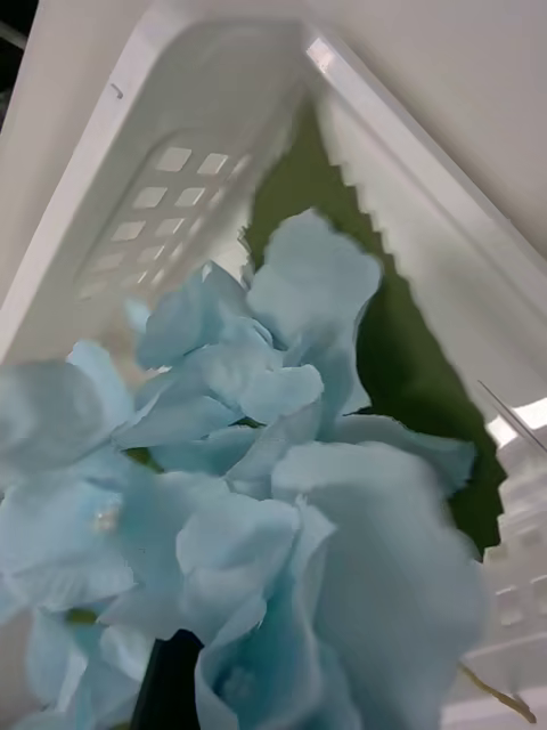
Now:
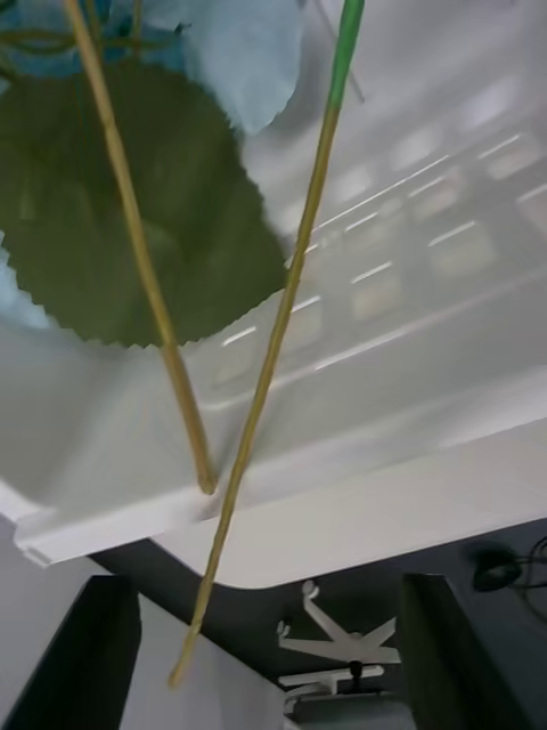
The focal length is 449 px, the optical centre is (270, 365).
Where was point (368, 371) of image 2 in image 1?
[511, 658]
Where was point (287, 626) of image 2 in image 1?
out of view
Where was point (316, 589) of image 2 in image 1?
out of view
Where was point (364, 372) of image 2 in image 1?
[509, 658]
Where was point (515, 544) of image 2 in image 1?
out of view
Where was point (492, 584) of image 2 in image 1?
out of view
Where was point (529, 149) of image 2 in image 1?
out of view
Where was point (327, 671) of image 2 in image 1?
out of view
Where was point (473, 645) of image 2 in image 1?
on the gripper
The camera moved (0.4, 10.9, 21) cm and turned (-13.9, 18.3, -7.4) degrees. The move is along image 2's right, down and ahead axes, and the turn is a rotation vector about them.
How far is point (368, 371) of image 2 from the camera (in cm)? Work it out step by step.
Match in image 1: (511, 658)
Lens distortion: small
With the camera's turn undone = (511, 658) rotated by (13.9, -18.3, 7.4) degrees = (308, 517)
Parallax in y = 517 - 371 = 146 px
Pixels from centre = 517 - 365 = 152 px
Depth = (focal length * move down - pixels from centre * move ahead) / parallax = (449 * 10.9 - 152 * 21) / 146 = (4894.1 - 3192) / 146 = 1702.1 / 146 = 11.7 cm
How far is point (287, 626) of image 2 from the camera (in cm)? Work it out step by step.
Match in image 1: out of view, so can't triangulate
Estimated depth ≈ 198.6 cm
